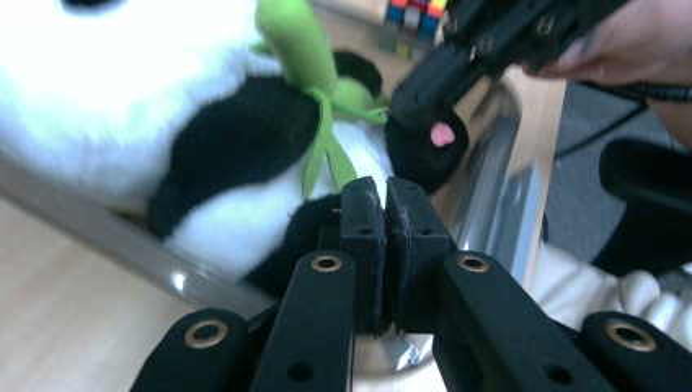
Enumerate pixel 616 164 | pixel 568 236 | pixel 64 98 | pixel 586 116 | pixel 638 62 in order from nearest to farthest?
pixel 64 98 → pixel 638 62 → pixel 616 164 → pixel 568 236 → pixel 586 116

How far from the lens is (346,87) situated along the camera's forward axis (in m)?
0.172

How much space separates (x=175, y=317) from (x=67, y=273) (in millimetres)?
76

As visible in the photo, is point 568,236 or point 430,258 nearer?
point 430,258

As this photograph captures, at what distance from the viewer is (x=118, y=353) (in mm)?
201

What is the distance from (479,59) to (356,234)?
11.9 centimetres

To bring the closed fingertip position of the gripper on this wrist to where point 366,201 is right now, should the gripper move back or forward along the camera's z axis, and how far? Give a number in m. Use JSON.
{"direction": "back", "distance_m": 0.018}

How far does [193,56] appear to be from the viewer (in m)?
0.157

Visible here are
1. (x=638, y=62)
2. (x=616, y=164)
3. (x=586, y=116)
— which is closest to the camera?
(x=638, y=62)

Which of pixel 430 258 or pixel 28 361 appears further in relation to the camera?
pixel 28 361

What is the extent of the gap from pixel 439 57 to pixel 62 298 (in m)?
0.254

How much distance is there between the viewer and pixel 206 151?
0.140m

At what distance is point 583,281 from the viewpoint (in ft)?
1.092

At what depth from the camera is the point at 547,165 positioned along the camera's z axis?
0.320 metres

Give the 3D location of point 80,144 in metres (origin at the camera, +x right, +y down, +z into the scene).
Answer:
(-0.104, -0.020, 0.138)

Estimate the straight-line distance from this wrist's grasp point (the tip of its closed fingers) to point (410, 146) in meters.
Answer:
0.074

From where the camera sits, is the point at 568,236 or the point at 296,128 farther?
the point at 568,236

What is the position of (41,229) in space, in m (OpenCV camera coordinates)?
(-0.205, 0.022, 0.236)

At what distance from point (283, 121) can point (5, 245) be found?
0.722 ft

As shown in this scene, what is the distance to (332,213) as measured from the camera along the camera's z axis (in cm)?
13.0

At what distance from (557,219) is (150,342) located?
1.091m

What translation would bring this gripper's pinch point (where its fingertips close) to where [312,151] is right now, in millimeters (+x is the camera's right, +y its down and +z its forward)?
(-24, -27, 36)

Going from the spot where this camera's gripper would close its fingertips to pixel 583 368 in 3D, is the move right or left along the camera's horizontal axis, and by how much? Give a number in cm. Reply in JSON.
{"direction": "right", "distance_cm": 2.3}

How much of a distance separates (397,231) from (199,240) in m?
0.084

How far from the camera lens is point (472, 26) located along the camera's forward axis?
0.164 metres

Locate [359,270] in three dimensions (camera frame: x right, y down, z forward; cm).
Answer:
(0.3, 1.7, 8.1)

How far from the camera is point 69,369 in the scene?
0.194 metres
